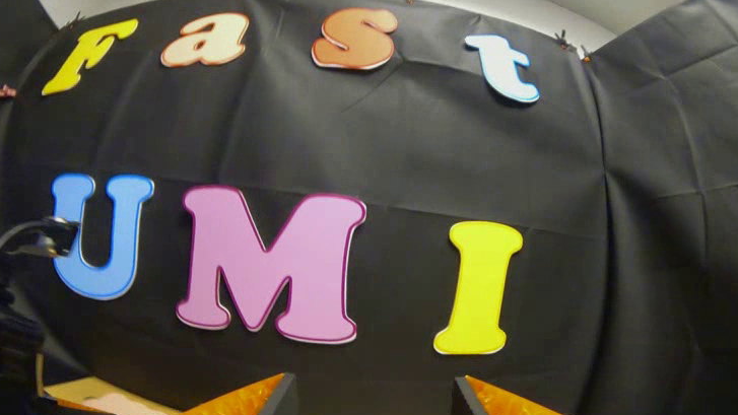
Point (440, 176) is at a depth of 63.7 cm.
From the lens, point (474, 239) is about 60.8 cm away.
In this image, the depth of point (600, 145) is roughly 73.6 cm.
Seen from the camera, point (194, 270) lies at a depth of 54.2 cm.
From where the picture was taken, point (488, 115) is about 70.1 cm away.
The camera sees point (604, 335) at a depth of 57.7 cm.
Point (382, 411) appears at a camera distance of 54.7 cm.
